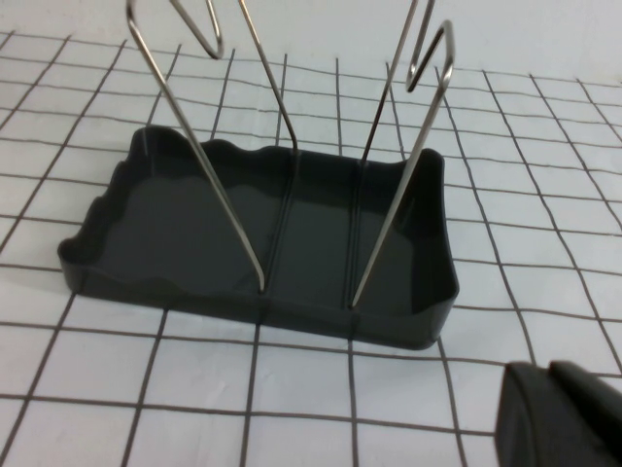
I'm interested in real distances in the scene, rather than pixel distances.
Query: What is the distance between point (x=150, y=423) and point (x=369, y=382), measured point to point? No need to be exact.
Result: 108 mm
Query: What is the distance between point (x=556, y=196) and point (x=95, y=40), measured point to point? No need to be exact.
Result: 420 mm
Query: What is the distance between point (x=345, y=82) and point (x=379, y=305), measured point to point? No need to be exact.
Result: 274 mm
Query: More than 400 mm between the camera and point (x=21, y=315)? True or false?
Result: false
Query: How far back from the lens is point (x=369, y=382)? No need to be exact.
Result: 301 mm
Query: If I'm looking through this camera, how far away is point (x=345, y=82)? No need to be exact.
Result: 544 mm
